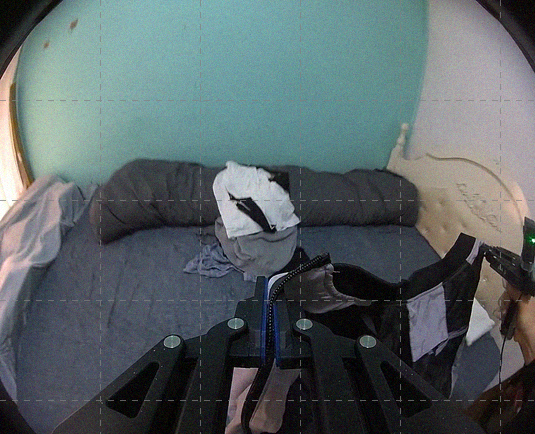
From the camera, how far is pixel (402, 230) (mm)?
About 1035 mm

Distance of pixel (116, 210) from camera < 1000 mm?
Yes

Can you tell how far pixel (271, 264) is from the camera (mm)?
About 725 mm

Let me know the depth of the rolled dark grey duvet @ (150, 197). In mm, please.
About 705 mm

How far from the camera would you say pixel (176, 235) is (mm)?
About 795 mm

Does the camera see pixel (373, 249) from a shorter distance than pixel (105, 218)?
No

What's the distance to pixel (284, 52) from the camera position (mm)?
About 693 mm

